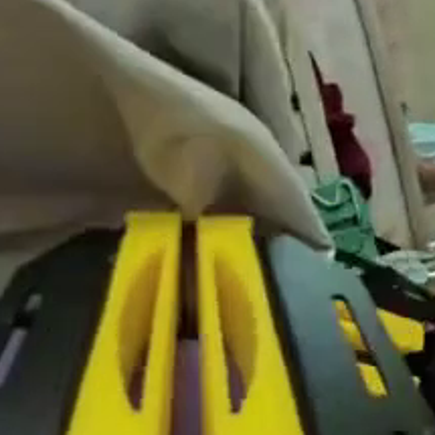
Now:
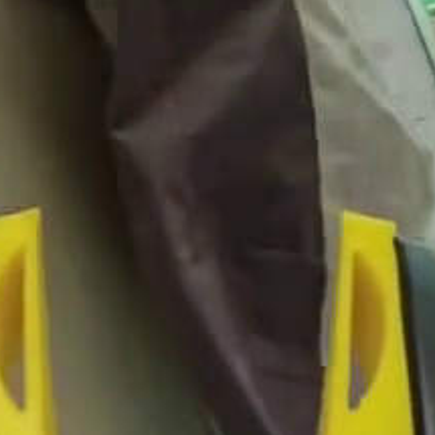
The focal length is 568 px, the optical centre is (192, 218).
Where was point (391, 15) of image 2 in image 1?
out of view
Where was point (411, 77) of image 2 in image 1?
out of view
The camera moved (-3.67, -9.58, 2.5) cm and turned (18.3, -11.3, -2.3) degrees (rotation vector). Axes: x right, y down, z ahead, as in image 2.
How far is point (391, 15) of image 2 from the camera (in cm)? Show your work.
Same point in image 1: out of view, so can't triangulate
Depth by eye: about 119.7 cm
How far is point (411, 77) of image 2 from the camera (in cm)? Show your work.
Same point in image 1: out of view, so can't triangulate
Depth by eye: about 116.3 cm
